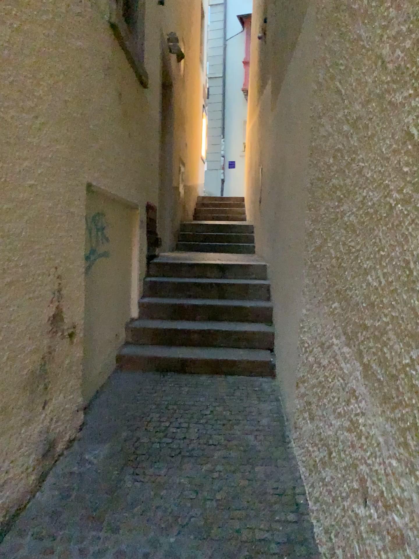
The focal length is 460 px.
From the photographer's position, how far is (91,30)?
2.81 metres

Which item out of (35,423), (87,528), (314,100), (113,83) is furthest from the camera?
(113,83)

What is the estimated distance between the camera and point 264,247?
4961 millimetres

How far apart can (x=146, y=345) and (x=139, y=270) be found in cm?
92

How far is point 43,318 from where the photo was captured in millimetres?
2258

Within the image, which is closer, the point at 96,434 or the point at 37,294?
the point at 37,294

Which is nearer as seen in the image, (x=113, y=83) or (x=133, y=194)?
(x=113, y=83)

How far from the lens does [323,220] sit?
202cm

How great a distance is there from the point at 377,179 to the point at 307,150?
1295mm

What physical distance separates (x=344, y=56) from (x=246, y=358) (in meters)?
2.63

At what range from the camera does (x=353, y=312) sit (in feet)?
4.81

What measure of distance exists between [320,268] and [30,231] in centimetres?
130

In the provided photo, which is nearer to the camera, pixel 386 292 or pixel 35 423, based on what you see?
pixel 386 292

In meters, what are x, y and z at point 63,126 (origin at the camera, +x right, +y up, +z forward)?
(-0.75, 0.76, 2.39)

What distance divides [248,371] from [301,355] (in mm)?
1558

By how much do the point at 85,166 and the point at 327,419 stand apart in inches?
79.6

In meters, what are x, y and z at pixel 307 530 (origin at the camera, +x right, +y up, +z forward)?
(0.41, -1.06, 1.91)

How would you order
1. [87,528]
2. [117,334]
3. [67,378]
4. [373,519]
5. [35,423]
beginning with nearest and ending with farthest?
[373,519] → [87,528] → [35,423] → [67,378] → [117,334]

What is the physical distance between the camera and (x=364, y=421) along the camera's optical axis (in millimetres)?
1295

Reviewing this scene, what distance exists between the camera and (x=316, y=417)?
1.97 metres

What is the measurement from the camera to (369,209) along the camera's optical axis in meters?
1.36

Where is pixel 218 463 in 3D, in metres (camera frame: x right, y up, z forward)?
(0.05, -1.01, 2.46)

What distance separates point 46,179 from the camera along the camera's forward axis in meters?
2.20
